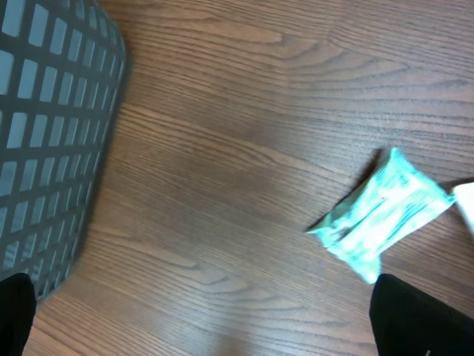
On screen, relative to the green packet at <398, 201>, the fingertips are lower.
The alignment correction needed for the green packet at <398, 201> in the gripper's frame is 20.1 centimetres to the right and 8.7 centimetres down.
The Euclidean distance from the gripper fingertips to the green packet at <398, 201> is 30.0 centimetres.
